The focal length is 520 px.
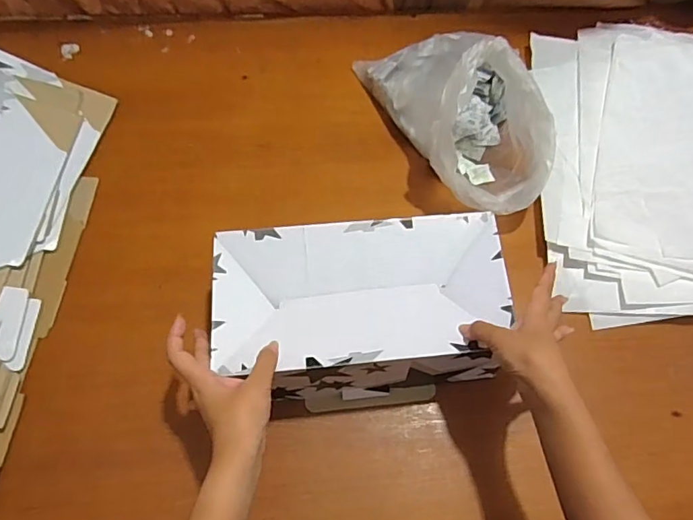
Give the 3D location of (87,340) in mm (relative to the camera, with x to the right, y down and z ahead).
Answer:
(-282, 91, 571)

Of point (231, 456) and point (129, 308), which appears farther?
point (129, 308)

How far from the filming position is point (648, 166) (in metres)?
0.647

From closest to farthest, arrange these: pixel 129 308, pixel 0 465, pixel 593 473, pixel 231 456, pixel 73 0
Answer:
pixel 593 473 < pixel 231 456 < pixel 0 465 < pixel 129 308 < pixel 73 0

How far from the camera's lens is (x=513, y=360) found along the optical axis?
1.310ft

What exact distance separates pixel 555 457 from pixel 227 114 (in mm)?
571

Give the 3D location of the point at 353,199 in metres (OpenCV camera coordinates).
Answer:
(0.010, -0.074, 0.668)

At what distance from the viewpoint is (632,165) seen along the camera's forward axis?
648 mm

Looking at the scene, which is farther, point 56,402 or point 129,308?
point 129,308

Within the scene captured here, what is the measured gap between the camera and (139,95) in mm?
714

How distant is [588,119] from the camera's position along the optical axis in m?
0.680

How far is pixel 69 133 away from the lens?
66.3cm

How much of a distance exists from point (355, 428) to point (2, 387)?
362 millimetres

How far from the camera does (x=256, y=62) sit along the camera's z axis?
29.40 inches

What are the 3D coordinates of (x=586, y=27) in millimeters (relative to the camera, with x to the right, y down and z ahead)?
(346, -328, 769)

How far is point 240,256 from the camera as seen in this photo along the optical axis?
0.504 meters

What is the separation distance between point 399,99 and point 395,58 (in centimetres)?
6.4

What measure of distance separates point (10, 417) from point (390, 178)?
497mm

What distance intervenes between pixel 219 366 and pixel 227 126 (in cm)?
36.9

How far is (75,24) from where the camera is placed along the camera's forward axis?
31.17 inches

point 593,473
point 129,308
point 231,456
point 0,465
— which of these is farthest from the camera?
point 129,308

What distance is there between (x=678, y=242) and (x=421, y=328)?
336 millimetres

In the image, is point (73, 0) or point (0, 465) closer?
point (0, 465)
